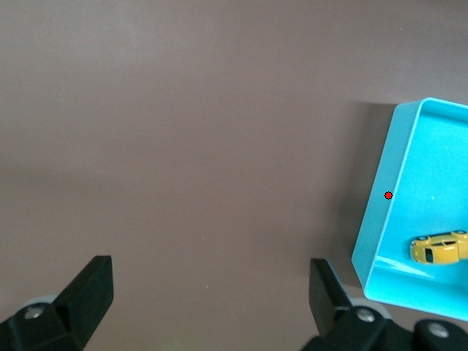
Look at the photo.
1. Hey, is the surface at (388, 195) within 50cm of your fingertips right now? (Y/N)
Y
